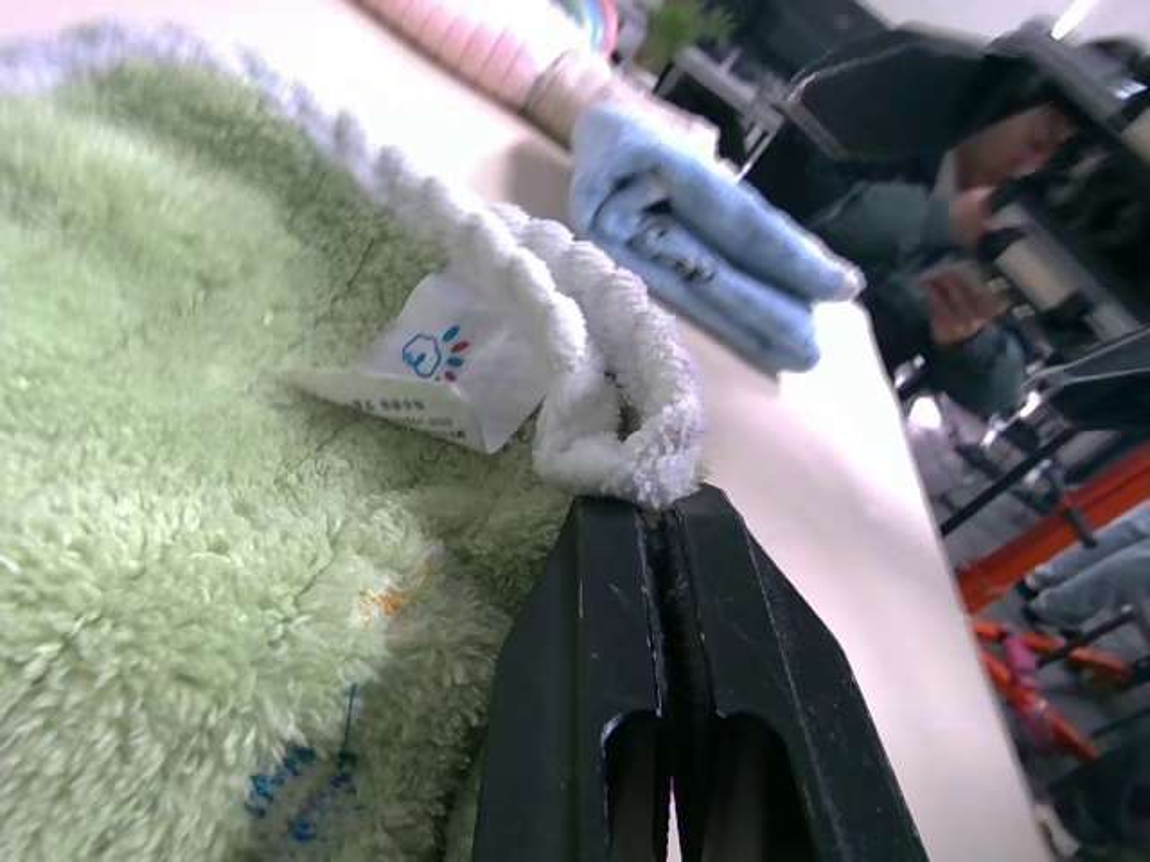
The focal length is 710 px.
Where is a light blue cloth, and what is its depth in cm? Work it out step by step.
Position in the image: (712, 250)
Opposite edges: (573, 153), (810, 315)
Apparent size = √((810 − 573)² + (315 − 153)²) = 287 px
Physical size ≈ 14.9 cm
Depth = focal length × physical size ÷ apparent size = 710 × 14.9 ÷ 287 = 36.9 cm
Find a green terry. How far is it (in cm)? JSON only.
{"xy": [209, 525], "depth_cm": 8.4}
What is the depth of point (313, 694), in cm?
7.4
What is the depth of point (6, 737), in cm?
6.2
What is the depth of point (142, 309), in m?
0.102
